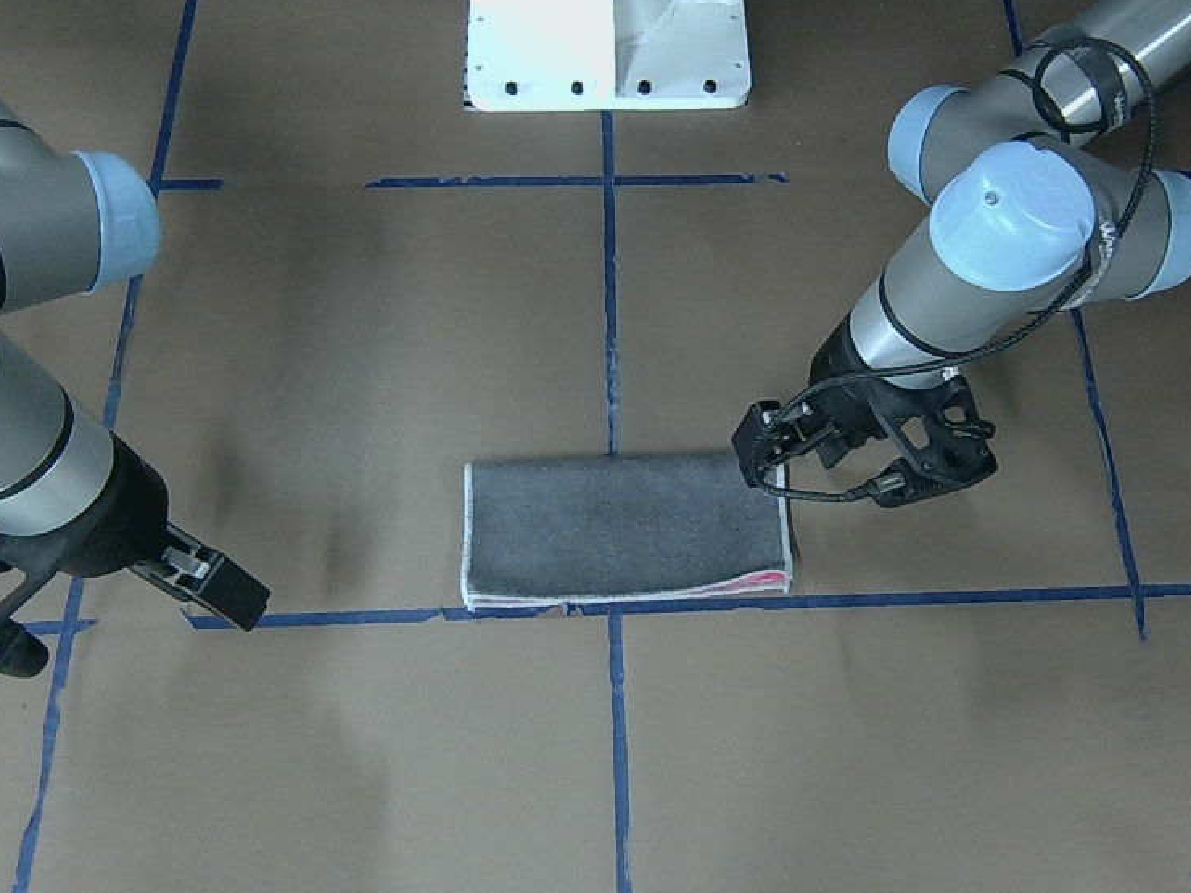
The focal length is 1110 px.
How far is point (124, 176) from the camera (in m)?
0.638
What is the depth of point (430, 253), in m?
0.960
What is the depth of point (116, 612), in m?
0.816
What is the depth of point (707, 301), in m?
0.954
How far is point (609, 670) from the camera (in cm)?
81.3
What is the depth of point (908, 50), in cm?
107.2
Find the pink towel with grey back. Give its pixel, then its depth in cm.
(539, 531), 84.6 cm
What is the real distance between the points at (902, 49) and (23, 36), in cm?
82.3
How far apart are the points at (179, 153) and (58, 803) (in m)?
0.558
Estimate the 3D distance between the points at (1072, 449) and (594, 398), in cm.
39.2
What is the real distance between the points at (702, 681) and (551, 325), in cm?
32.4
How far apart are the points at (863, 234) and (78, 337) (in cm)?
66.6
